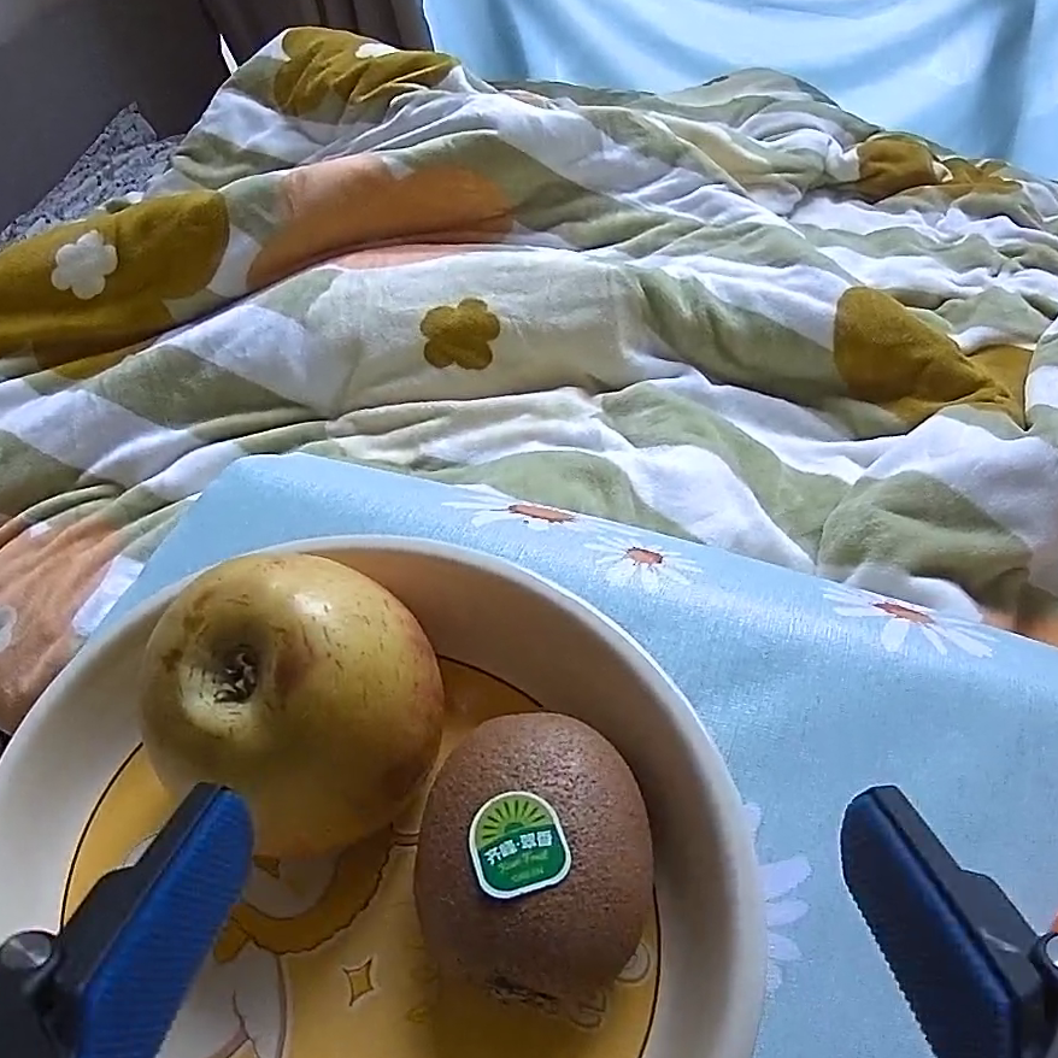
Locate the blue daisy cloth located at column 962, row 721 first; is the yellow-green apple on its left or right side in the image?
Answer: left
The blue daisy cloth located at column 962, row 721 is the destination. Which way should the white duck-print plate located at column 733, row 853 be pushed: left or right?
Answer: right
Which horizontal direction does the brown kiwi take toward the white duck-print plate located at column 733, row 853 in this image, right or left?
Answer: right
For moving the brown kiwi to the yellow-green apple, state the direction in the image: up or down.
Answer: up
